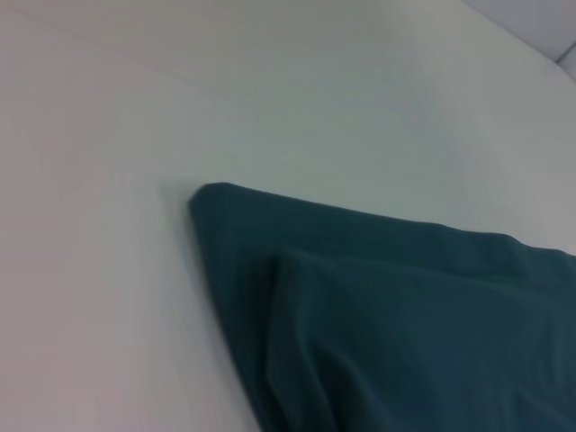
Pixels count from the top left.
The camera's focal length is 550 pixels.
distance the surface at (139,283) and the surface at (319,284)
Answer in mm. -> roughly 83 mm
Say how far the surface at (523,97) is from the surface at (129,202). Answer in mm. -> 648 mm or so.
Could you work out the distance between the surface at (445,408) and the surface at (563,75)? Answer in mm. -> Looks like 937 mm.
